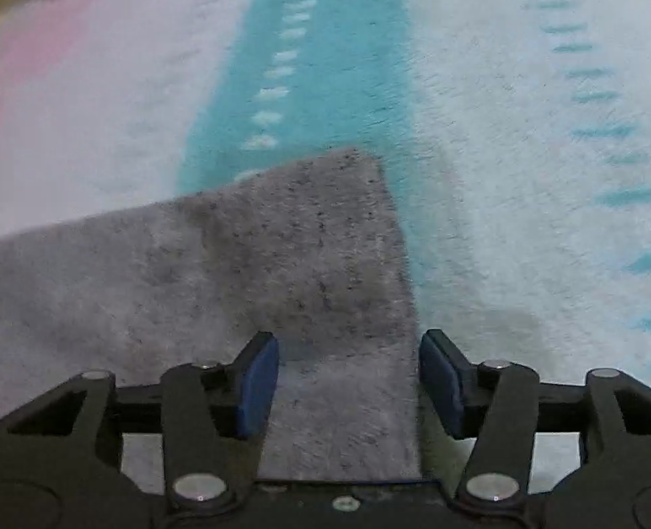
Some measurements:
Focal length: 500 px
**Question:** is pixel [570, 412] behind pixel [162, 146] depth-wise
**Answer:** Nope.

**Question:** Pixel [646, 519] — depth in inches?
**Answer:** Approximately 1.8 inches.

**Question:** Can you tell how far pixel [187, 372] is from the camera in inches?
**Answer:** Approximately 3.6 inches.

